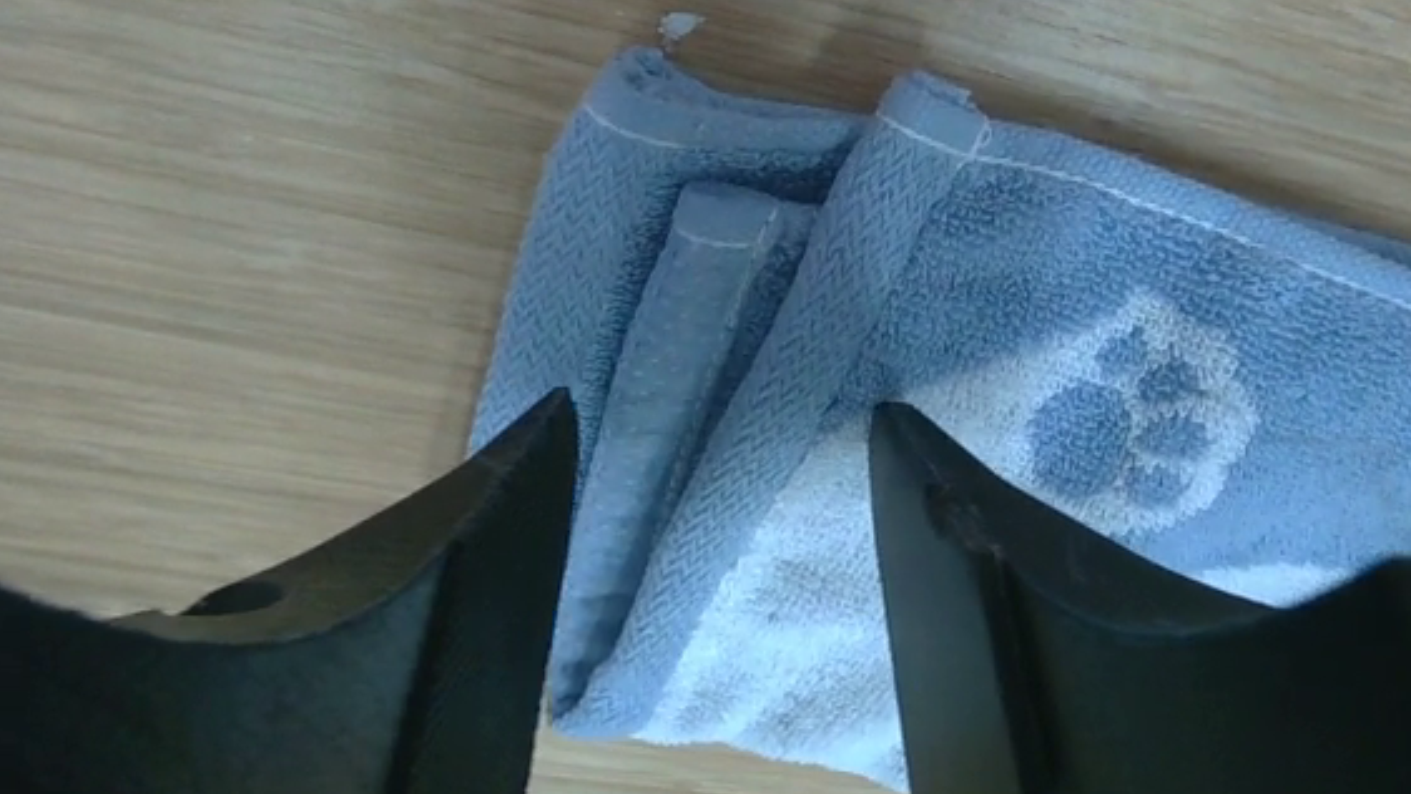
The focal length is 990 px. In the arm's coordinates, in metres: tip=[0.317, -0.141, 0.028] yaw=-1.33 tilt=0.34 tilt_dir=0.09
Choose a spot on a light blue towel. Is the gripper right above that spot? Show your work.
Light blue towel: at (1274, 400)
Going straight down, the gripper lands at: (733, 415)
Gap right in the image ≈ 0.084 m
Gap up in the image ≈ 0.001 m
Image right, in the arm's axes = (cos(yaw), sin(yaw)) = (cos(-1.33), sin(-1.33)) = (0.238, -0.971)
Image up, in the arm's axes = (-sin(yaw), cos(yaw)) = (0.971, 0.238)
Move = gap right · image right + gap up · image up = 0.084 · (0.238, -0.971) + 0.001 · (0.971, 0.238) = (0.021, -0.081) m
Goal = tip + move = (0.317, -0.141) + (0.021, -0.081) = (0.338, -0.222) m
Distance to move = √(0.021² + (-0.081)²) = 0.084 m
Lined up (within 0.02 m)? 0.084 ≥ 0.02, so no
